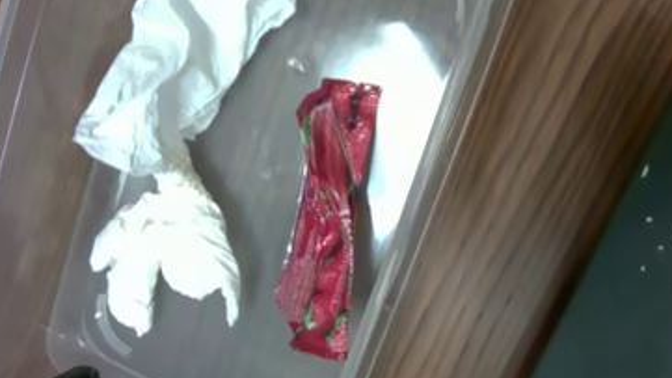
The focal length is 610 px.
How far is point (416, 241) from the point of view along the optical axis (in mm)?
327

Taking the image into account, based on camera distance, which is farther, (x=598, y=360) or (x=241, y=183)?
(x=241, y=183)

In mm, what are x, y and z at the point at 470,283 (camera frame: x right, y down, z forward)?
(73, 51, 322)

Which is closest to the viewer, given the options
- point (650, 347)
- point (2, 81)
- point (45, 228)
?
point (2, 81)

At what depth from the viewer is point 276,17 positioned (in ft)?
1.03

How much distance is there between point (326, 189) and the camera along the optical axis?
0.30 m

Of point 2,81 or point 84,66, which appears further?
point 84,66

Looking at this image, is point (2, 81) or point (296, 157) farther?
point (296, 157)

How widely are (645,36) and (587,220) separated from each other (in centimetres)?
9.7

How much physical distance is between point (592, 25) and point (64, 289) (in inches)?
13.09

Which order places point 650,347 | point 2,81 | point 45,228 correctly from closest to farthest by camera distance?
1. point 2,81
2. point 650,347
3. point 45,228

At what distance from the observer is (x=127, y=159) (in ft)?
0.99

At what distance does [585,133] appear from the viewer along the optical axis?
297mm

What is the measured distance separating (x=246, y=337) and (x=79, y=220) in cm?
11.9

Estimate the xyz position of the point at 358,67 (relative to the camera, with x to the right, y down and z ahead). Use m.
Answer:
(0.013, -0.065, 0.322)

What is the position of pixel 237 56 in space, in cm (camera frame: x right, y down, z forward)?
(-5.0, -6.8, 31.3)

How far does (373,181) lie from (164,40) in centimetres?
12.7

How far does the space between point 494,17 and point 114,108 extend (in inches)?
7.63

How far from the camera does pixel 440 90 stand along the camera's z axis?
313mm

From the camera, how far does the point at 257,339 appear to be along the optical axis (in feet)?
1.16

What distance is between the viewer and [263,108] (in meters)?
0.34

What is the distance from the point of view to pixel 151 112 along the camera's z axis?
300 mm

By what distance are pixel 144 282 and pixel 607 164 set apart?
25.5 centimetres
